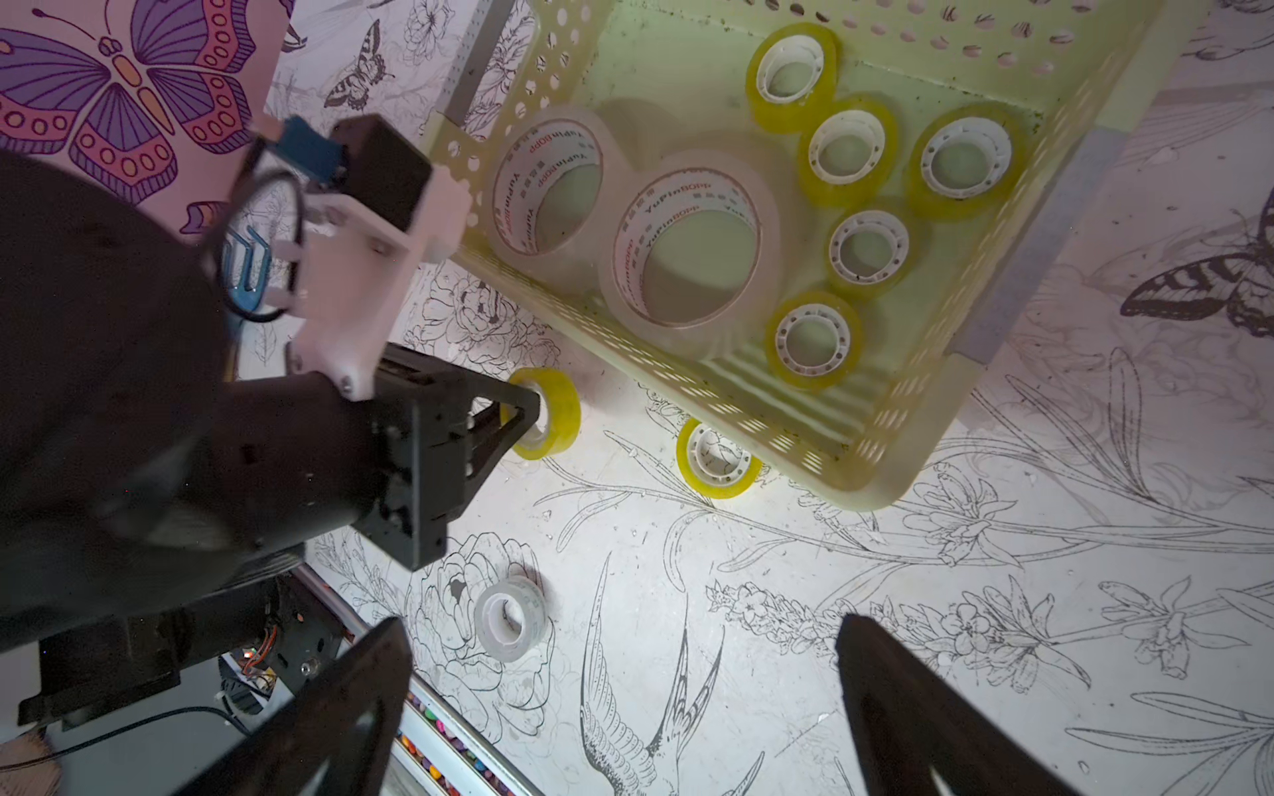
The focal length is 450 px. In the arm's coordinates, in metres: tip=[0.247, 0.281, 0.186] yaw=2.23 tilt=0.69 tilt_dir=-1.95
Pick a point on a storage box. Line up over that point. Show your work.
Storage box: at (918, 387)
Spot straight below the gripper: (745, 523)
Error right in the picture: about 0.076 m
Error up in the picture: about 0.062 m
Picture right, in the arm's axes = (cos(yaw), sin(yaw)) = (cos(2.23), sin(2.23)) = (-0.612, 0.790)
Picture up, in the arm's axes = (-sin(yaw), cos(yaw)) = (-0.790, -0.612)
Move = error right * picture right + error up * picture up = 0.076 * (-0.612, 0.790) + 0.062 * (-0.790, -0.612) = (-0.095, 0.022) m
New position = tip + move = (0.247, 0.281) + (-0.095, 0.022) = (0.152, 0.303) m
Distance to move = sqrt((-0.095)^2 + 0.022^2) = 0.098 m
Lined up already (within 0.02 m)? 0.098 >= 0.02, so no
